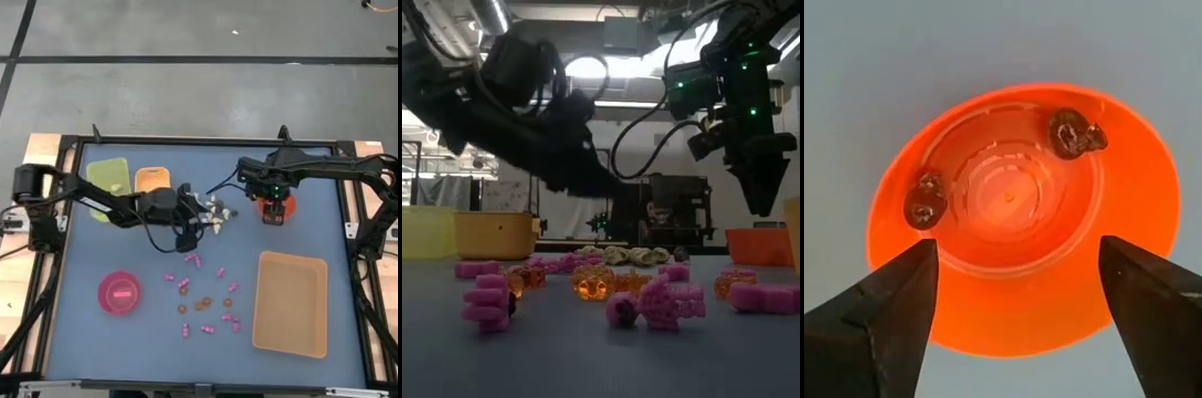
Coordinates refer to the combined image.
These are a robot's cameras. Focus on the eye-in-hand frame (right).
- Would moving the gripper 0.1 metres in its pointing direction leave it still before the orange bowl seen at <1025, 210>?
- No
